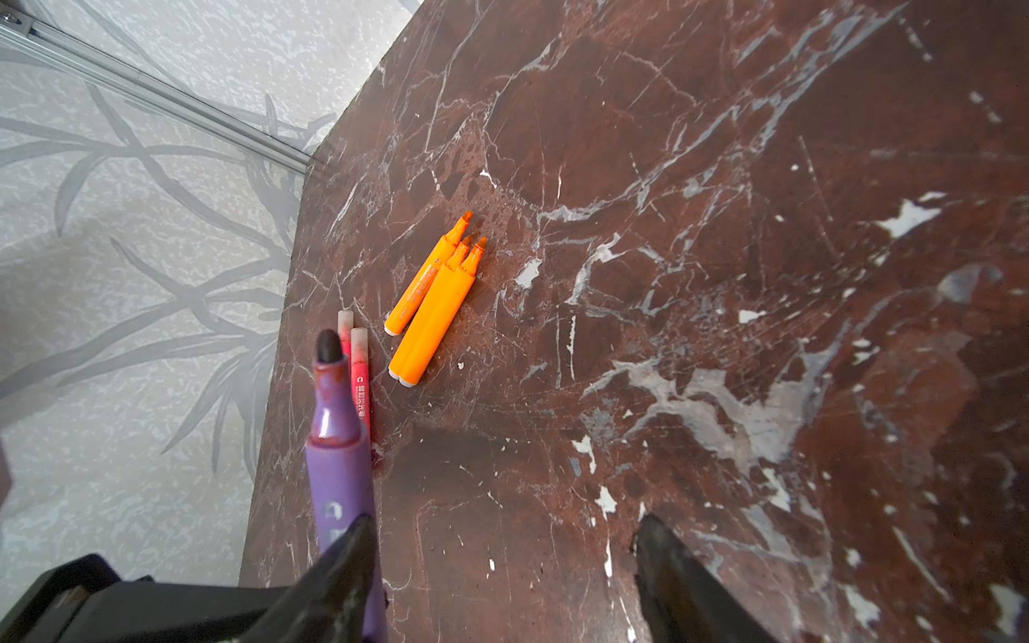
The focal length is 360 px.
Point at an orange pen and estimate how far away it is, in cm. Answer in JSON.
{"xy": [405, 309], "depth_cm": 30.1}
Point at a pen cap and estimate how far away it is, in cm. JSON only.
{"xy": [359, 336], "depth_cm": 35.9}
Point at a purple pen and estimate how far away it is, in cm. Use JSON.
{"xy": [337, 447], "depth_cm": 8.8}
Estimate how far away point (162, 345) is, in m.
0.55
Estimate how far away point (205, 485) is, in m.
0.56
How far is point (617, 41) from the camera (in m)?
0.21
